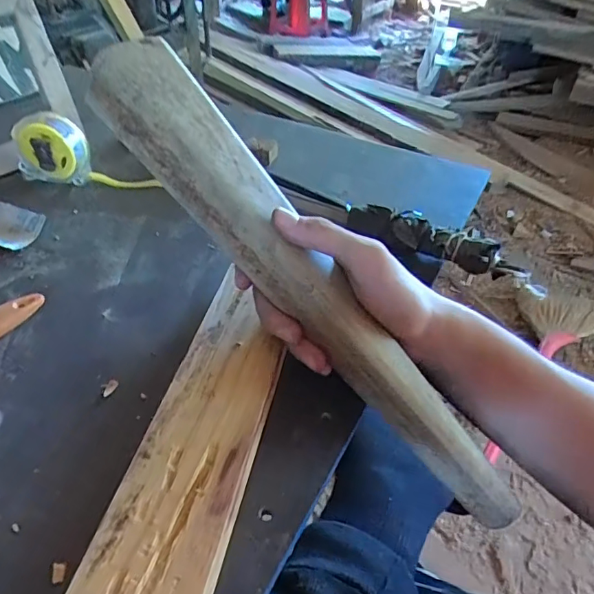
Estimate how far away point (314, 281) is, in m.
0.28
